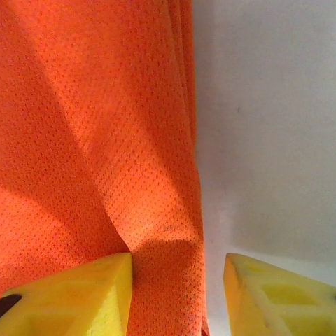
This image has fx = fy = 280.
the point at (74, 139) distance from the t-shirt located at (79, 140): 0.4 centimetres
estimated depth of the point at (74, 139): 9.3 centimetres
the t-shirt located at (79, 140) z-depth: 9.0 centimetres
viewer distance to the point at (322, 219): 8.7 centimetres
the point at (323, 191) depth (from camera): 8.4 centimetres
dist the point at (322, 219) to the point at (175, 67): 6.7 centimetres
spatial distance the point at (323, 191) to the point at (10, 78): 11.1 centimetres
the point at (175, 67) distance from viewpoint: 7.5 centimetres
